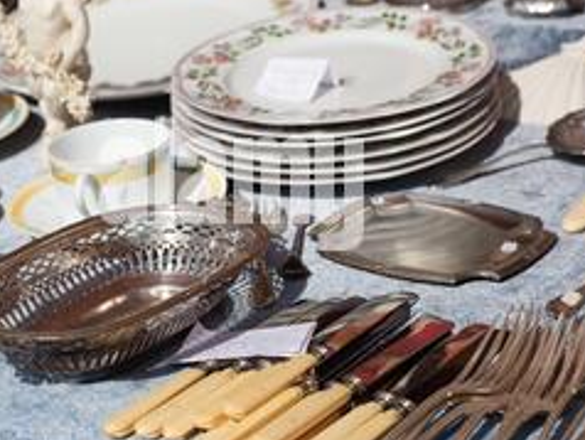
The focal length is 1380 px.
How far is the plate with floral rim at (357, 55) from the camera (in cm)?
117.9
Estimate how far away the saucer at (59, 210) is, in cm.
105.4
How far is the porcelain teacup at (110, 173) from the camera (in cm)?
100.8
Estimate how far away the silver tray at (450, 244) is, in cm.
98.6
